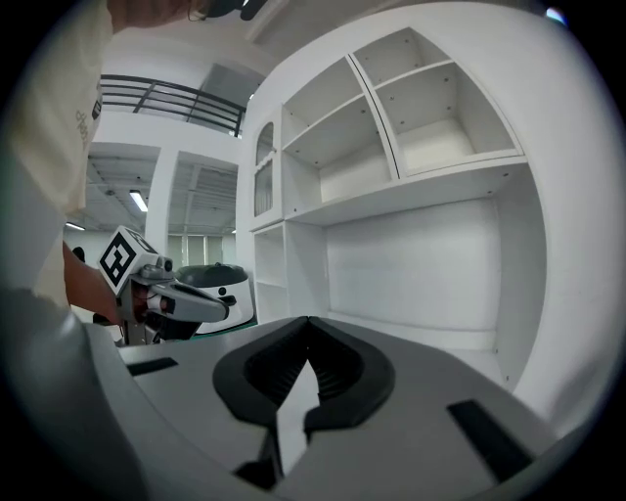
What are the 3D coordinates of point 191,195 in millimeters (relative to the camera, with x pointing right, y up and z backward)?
(-2465, 1079, -2459)

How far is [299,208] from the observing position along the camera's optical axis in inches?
24.44

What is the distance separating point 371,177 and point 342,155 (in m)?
0.19

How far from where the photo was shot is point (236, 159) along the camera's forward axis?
1745 mm

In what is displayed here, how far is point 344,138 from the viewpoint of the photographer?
51.9cm

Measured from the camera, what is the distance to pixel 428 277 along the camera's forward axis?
1.376 ft

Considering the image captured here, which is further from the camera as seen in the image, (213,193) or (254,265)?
(213,193)

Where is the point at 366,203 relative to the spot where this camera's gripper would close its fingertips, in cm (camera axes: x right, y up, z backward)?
(16.5, 18.1, -29.4)

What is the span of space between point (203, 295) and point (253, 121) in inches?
88.60

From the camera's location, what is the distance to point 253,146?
2.516 ft

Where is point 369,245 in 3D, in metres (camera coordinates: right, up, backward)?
(0.235, 0.010, -0.574)

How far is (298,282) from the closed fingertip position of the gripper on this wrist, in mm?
489

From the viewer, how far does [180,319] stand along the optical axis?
13.7cm

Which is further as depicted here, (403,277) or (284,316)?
(284,316)

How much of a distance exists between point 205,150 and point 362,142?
1.94 m

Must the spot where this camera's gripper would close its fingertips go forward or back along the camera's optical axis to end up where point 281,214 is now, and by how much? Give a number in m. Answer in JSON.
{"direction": "forward", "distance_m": 0.445}

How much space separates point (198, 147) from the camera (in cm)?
135.0

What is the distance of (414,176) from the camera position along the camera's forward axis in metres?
0.26

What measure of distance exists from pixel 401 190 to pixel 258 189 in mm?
642

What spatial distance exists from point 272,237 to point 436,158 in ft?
2.75

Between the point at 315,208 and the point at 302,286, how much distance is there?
1.051ft

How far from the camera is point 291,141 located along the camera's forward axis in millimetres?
533

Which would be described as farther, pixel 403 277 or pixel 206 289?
pixel 206 289

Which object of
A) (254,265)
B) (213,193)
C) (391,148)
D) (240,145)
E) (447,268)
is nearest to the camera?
(391,148)

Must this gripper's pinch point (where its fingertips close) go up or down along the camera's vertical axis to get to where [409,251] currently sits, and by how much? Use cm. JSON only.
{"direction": "up", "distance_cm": 3.8}

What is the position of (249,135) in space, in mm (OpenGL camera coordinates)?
(-782, 1434, -1545)

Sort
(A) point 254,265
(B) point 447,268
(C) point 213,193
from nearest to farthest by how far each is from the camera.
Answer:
(B) point 447,268 < (A) point 254,265 < (C) point 213,193
